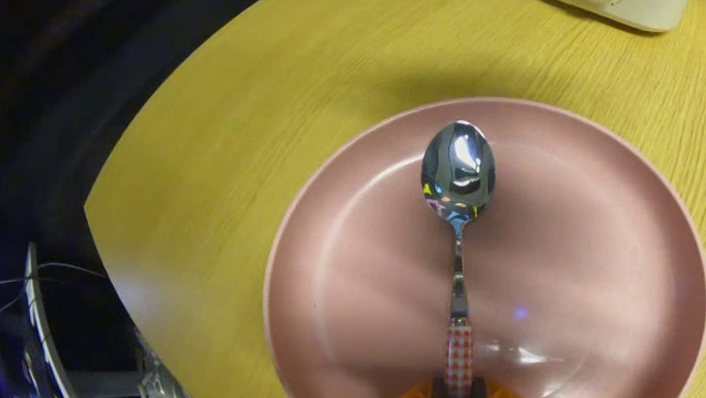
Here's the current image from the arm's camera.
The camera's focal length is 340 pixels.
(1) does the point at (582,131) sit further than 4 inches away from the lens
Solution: Yes.
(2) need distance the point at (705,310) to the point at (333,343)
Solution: I'd say 176 millimeters.
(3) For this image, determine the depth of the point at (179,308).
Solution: The point at (179,308) sits about 208 millimeters away.
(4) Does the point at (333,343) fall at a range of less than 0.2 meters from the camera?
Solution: Yes.
